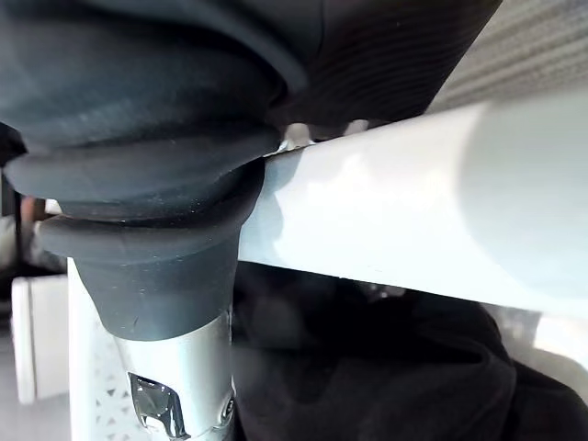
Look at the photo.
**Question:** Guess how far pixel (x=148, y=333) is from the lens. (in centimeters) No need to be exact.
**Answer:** The camera is 7 centimeters from pixel (x=148, y=333).

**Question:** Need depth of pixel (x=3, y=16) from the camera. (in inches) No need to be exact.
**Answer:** I'd estimate 1 inch.

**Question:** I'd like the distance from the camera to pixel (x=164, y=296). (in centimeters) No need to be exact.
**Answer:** Roughly 6 centimeters from the viewpoint.

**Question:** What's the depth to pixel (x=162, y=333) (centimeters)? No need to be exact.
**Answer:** Its depth is about 7 centimeters.

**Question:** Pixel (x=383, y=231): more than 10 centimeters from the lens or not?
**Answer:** nope

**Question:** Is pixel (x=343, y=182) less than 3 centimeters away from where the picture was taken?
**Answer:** nope

